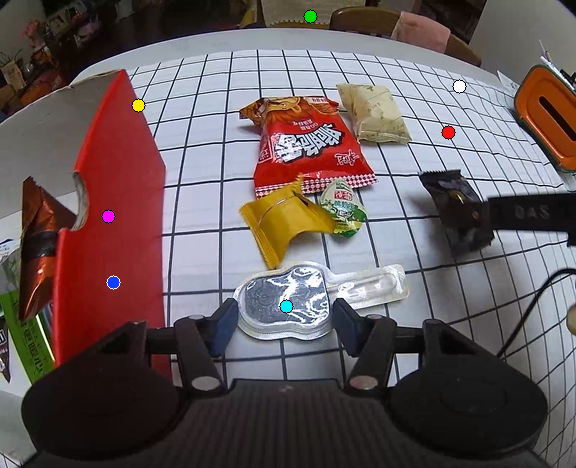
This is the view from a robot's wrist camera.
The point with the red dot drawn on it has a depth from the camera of 282 mm.
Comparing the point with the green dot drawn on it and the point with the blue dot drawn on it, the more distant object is the point with the green dot drawn on it.
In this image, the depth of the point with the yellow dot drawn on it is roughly 153 mm.
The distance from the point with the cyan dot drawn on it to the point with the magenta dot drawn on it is 116 mm.
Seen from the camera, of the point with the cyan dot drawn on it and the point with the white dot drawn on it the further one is the point with the white dot drawn on it.
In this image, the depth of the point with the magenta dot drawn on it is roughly 113 mm.
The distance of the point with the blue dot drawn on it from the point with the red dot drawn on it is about 375 mm.
